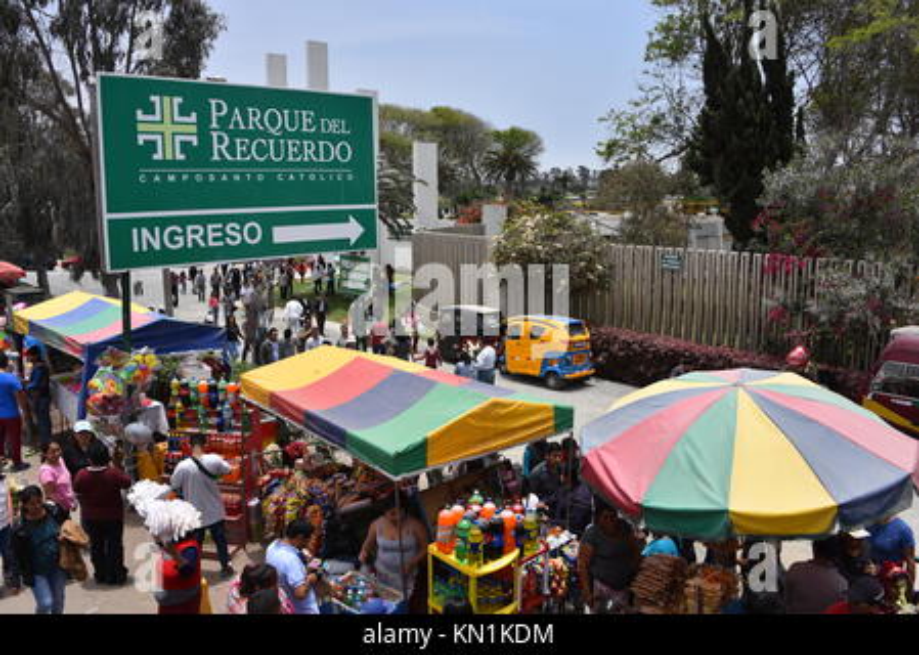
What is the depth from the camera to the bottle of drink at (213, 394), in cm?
899.2
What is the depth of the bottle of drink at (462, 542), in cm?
589.1
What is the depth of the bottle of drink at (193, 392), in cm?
907.8
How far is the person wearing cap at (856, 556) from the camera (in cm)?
553.5
